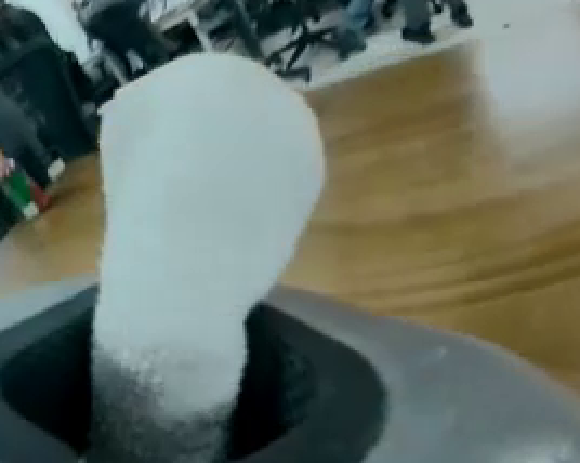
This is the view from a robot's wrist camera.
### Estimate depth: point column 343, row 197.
Approximately 32.0 centimeters.

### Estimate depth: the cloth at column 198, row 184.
Approximately 7.5 centimeters.

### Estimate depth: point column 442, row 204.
Approximately 27.8 centimeters.

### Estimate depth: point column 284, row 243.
Approximately 9.3 centimeters.

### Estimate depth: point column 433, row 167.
Approximately 30.3 centimeters.

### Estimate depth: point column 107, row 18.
Approximately 160.2 centimeters.

